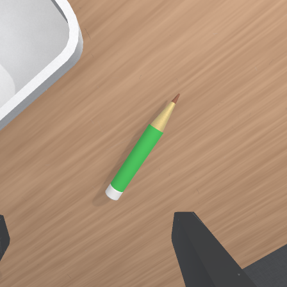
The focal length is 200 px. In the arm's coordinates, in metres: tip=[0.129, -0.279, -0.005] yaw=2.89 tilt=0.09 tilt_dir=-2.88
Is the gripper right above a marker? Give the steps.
Marker: pixel (140, 152)
Spot straight below the gripper: (93, 150)
Error right in the image ≈ 0.036 m
Error up in the image ≈ 0.002 m
Image right, in the arm's axes = (cos(yaw), sin(yaw)) = (cos(2.89), sin(2.89)) = (-0.969, 0.249)
Image up, in the arm's axes = (-sin(yaw), cos(yaw)) = (-0.249, -0.969)
Move = error right * image right + error up * image up = 0.036 * (-0.969, 0.249) + 0.002 * (-0.249, -0.969) = (-0.035, 0.007) m
New position = tip + move = (0.129, -0.279) + (-0.035, 0.007) = (0.094, -0.272) m
Length of the move = sqrt((-0.035)^2 + 0.007^2) = 0.036 m
Lined up (within 0.02 m)? 0.036 >= 0.02, so no
